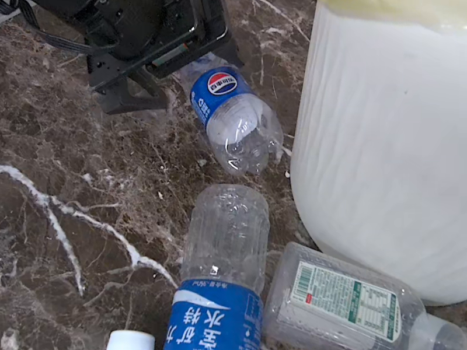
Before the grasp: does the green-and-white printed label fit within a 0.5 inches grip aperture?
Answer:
no
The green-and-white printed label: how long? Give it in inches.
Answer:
2.9 inches
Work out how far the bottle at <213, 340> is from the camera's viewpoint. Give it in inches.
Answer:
9.5 inches
